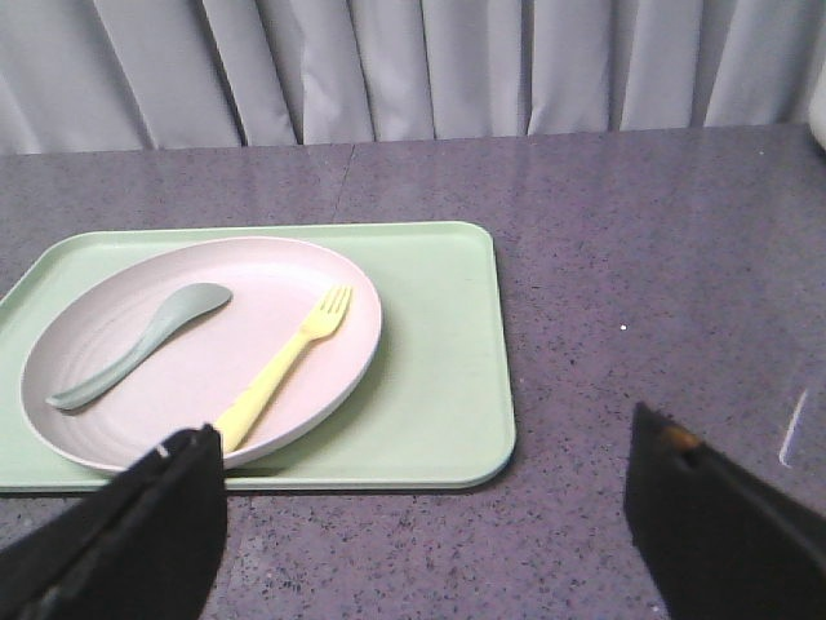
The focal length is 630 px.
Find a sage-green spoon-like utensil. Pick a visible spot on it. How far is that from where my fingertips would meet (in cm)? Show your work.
Where the fingertips would meet: pixel (425, 469), depth ~ 11.7 cm
Sage-green spoon-like utensil: pixel (194, 300), depth ~ 45.9 cm
Forward = object depth - fingertip depth = 45.9 - 11.7 = 34.2 cm
Right of the fingertips ~ -15.7 cm
Down from the fingertips ~ -2.8 cm
Distance = sqrt(forward**2 + right**2 + down**2) = sqrt(34.2**2 + (-15.7)**2 + (-2.8)**2) = 37.7 cm
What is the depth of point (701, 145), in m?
0.653
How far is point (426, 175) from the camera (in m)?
0.638
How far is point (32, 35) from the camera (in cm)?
67.6
